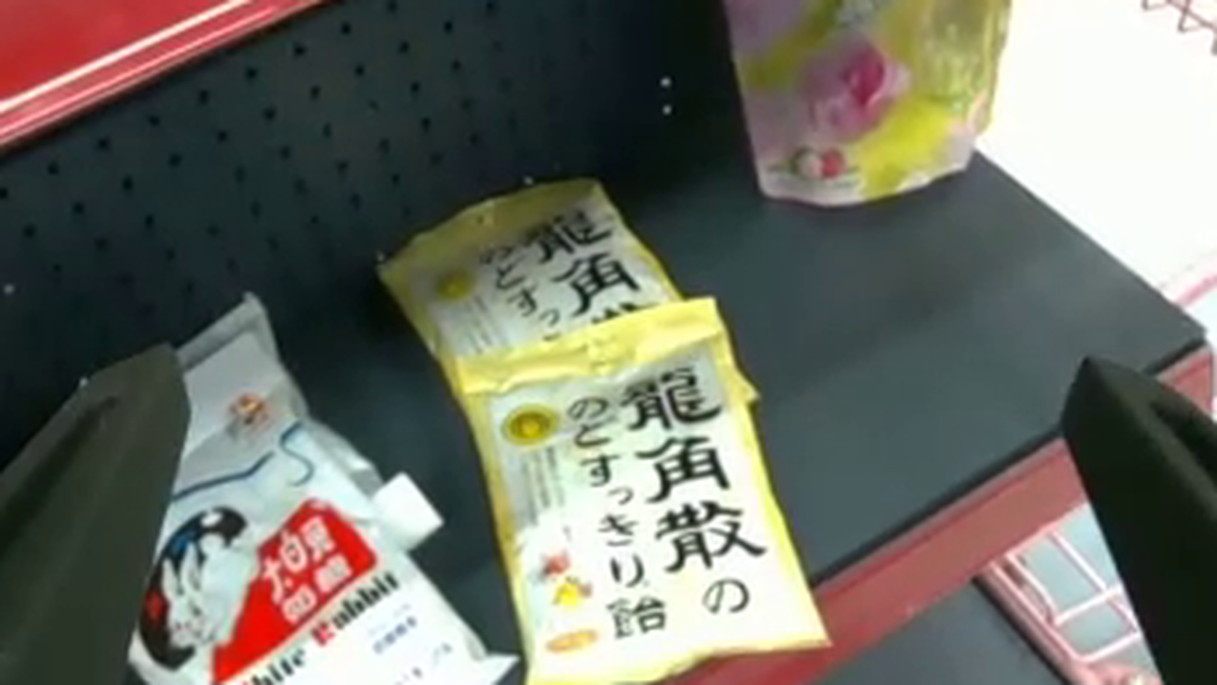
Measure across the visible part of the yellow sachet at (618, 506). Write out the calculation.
Real size ≈ 12.2 cm
Edges: (499, 537), (762, 469)
Size in pixels = √((762 - 499)² + (537 - 469)²) = 272 px
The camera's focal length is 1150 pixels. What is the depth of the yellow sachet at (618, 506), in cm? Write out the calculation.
Depth = focal length × real size / size in pixels = 1150 × 12.2 / 272 = 51.6 cm
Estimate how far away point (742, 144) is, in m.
0.653
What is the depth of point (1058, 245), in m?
0.600
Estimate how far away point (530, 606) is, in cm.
49.4
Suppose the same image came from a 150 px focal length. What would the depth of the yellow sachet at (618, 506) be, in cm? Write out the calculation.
Depth = focal length × real size / size in pixels = 150 × 12.2 / 272 = 6.7 cm
